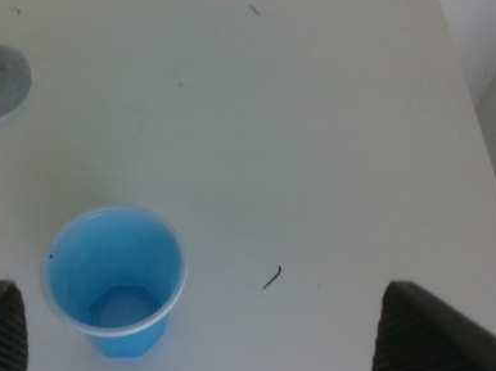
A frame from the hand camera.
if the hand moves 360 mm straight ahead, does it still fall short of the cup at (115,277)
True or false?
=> false
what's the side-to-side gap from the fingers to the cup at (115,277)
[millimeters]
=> left: 40 mm
